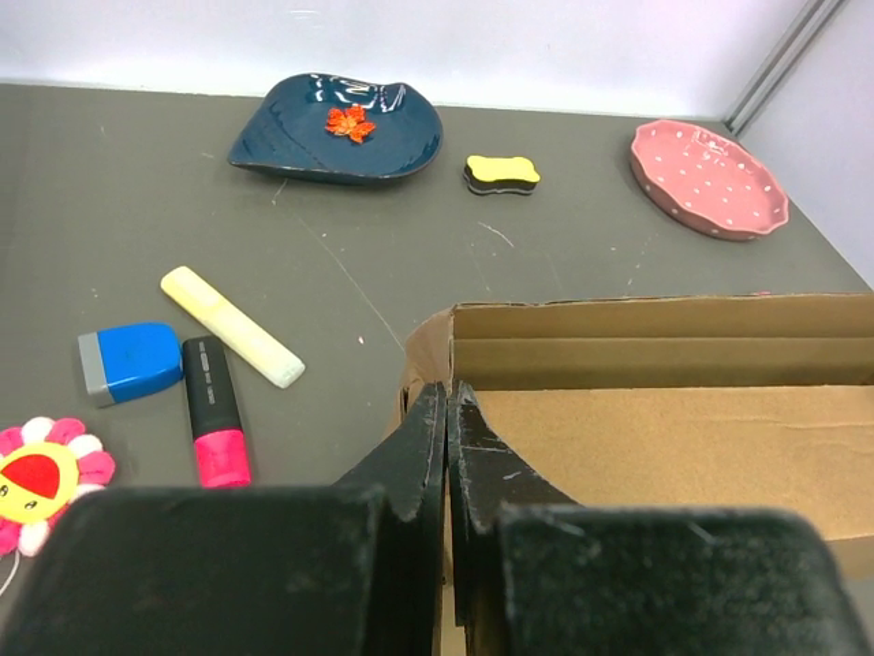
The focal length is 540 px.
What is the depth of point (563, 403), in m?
0.193
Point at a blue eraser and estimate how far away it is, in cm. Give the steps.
Position in the image: (131, 361)
Opposite edges: (123, 325), (140, 397)
Size in pixels = √((140 − 123)² + (397 − 325)²) = 74 px
True size ≈ 4.6 cm
Distance = focal length × true size ÷ size in pixels = 540 × 4.6 ÷ 74 = 33.6 cm
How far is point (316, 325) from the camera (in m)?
0.389
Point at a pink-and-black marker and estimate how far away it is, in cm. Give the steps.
Position in the image: (216, 427)
Opposite edges: (190, 416), (236, 409)
Size in pixels = √((236 − 190)² + (416 − 409)²) = 47 px
True size ≈ 2.6 cm
Distance = focal length × true size ÷ size in pixels = 540 × 2.6 ÷ 47 = 29.9 cm
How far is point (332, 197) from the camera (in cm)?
47.2
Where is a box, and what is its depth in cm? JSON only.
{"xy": [729, 399], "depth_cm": 20.2}
